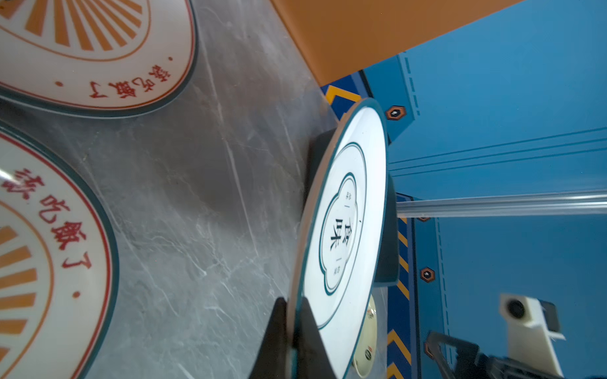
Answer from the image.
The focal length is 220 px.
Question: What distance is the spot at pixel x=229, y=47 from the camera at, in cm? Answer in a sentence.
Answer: The spot at pixel x=229, y=47 appears at a camera distance of 25.8 cm.

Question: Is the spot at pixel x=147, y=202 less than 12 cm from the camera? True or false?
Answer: False.

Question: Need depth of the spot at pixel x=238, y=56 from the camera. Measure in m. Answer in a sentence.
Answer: Seen from the camera, the spot at pixel x=238, y=56 lies at a depth of 0.268 m.

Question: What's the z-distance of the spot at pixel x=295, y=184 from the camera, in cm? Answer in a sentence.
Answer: The spot at pixel x=295, y=184 is at a depth of 34.7 cm.

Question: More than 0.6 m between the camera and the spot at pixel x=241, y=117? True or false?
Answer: False.

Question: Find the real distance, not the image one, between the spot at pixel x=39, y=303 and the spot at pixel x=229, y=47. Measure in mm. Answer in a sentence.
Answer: Between the spot at pixel x=39, y=303 and the spot at pixel x=229, y=47, the distance is 267 mm.

